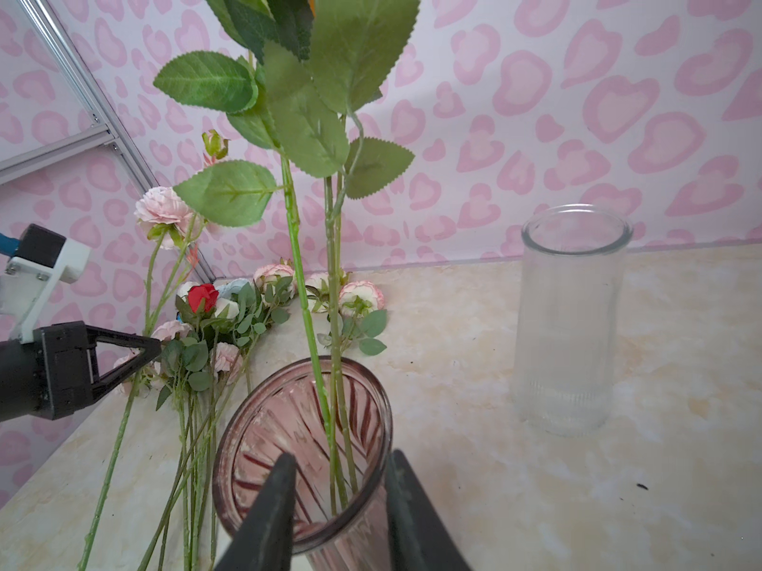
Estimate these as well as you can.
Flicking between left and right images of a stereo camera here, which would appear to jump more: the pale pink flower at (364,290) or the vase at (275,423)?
the vase

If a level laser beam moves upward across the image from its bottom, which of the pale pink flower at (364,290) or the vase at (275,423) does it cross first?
the vase

